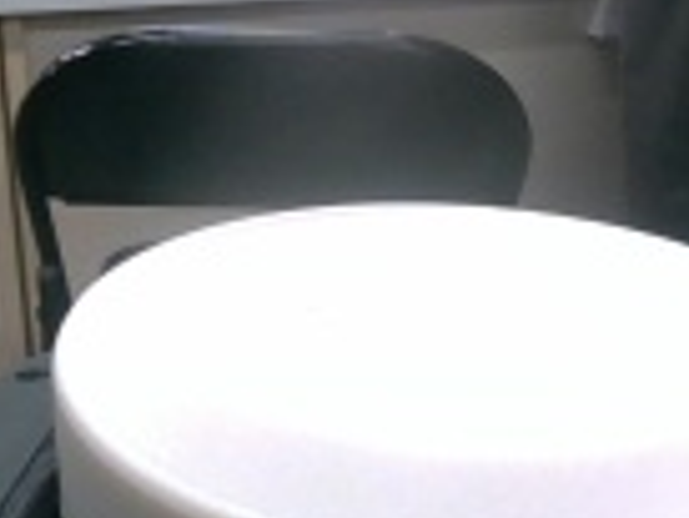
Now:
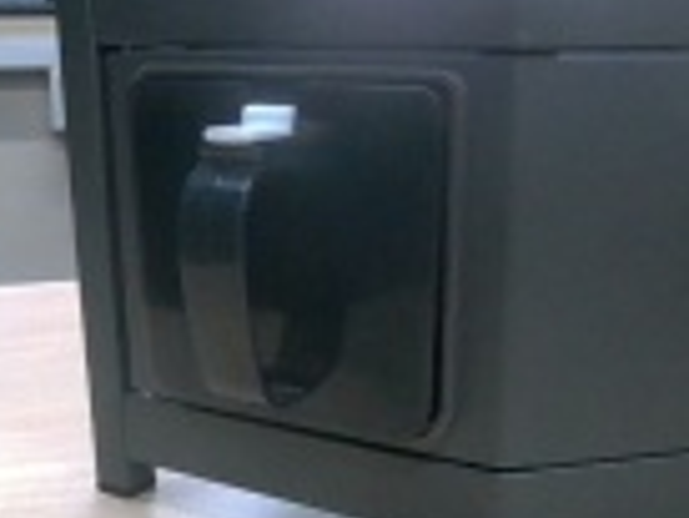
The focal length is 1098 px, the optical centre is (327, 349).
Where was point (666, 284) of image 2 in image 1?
out of view
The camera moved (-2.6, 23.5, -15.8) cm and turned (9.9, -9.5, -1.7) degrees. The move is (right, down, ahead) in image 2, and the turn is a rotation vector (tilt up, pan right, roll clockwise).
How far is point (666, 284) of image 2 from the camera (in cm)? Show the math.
In image 1: out of view, so can't triangulate
Depth ≈ 22.5 cm
